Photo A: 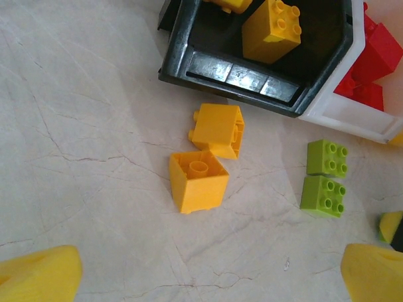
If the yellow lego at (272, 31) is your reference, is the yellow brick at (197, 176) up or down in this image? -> down
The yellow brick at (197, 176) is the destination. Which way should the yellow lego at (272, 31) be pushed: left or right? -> left
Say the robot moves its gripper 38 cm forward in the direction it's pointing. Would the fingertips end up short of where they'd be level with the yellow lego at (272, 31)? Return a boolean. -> false
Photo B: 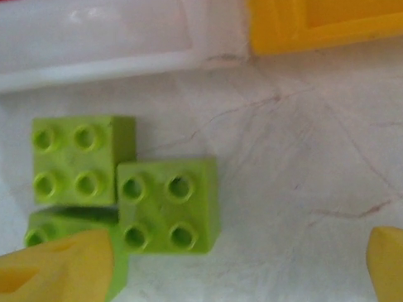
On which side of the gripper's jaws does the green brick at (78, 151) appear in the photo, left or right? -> left
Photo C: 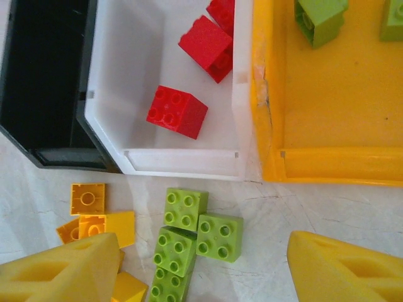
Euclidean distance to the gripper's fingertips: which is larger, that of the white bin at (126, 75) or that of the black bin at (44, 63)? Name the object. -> the black bin
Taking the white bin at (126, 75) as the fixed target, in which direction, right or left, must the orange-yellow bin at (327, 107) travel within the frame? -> left
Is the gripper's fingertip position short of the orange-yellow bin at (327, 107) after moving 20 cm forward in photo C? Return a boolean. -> false
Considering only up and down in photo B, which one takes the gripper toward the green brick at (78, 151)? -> up
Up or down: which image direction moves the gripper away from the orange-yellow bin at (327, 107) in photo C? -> down
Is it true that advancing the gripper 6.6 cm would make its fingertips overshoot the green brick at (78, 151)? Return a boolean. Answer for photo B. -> true
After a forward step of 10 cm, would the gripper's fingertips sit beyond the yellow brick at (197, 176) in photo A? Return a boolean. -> true
